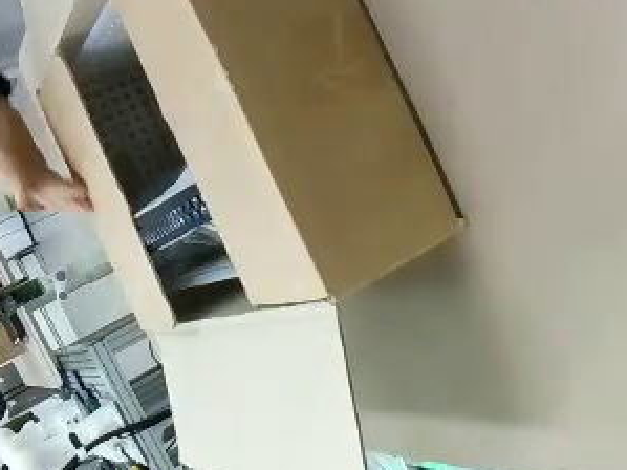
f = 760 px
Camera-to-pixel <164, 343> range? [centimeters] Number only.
65.1
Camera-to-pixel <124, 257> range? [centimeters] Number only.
64.8
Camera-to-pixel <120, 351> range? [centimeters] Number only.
246.8
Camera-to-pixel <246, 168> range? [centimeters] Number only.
38.6
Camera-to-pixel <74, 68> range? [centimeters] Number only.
58.4
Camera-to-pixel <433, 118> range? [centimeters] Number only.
41.5
